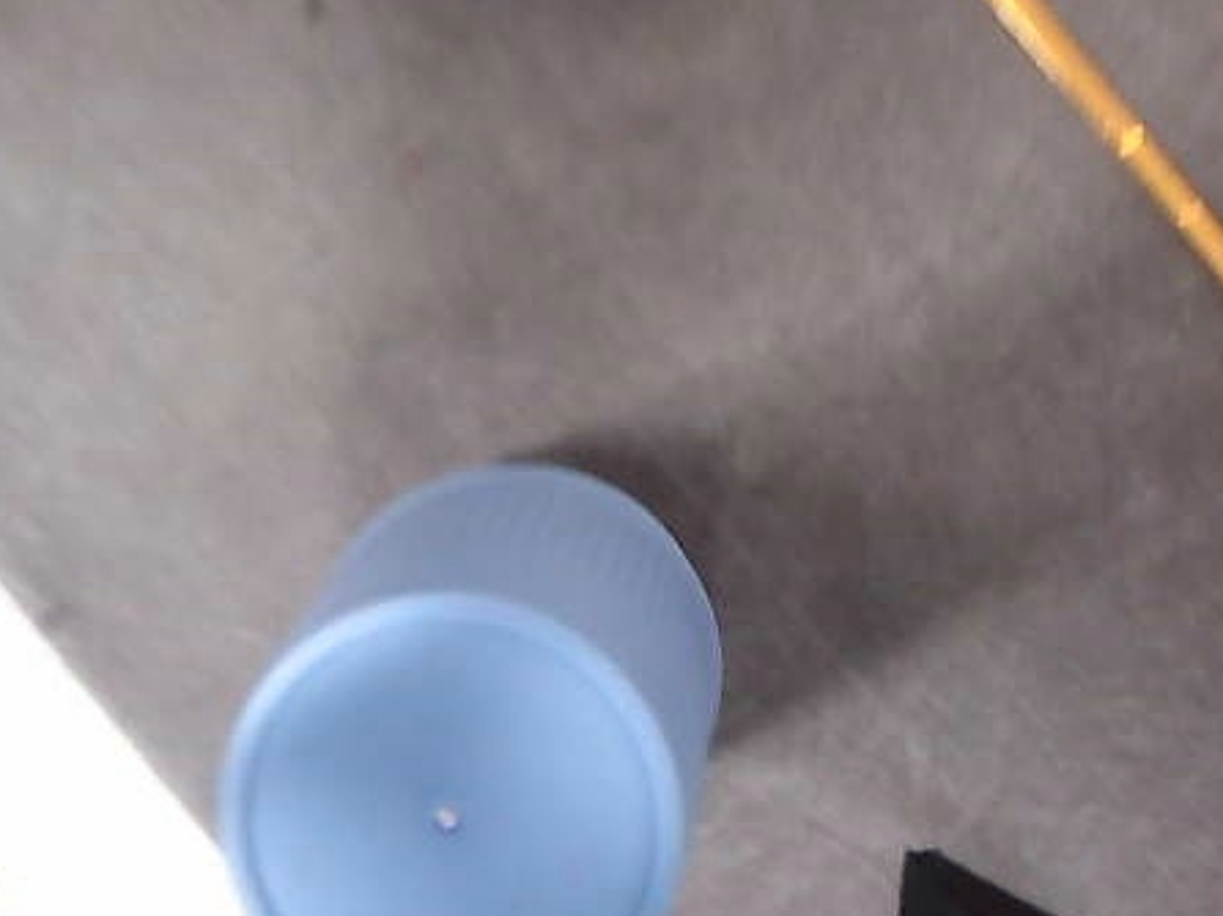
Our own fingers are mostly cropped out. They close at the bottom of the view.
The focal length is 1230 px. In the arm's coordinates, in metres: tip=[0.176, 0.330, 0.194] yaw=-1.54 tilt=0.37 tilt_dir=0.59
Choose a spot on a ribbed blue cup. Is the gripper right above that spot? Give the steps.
Ribbed blue cup: at (462, 780)
Spot straight below the gripper: (496, 829)
Gap right in the picture ≈ -0.005 m
Gap up in the picture ≈ 0.006 m
Picture right, in the arm's axes = (cos(yaw), sin(yaw)) = (cos(-1.54), sin(-1.54)) = (0.031, -1.000)
Picture up, in the arm's axes = (-sin(yaw), cos(yaw)) = (1.000, 0.031)
Move = gap right · picture right + gap up · picture up = -0.005 · (0.031, -1.000) + 0.006 · (1.000, 0.031) = (0.006, 0.005) m
New position = tip + move = (0.176, 0.330) + (0.006, 0.005) = (0.182, 0.335) m
Distance to move = √(0.006² + 0.005²) = 0.008 m
Lined up (within 0.02 m)? 0.008 < 0.02, so yes
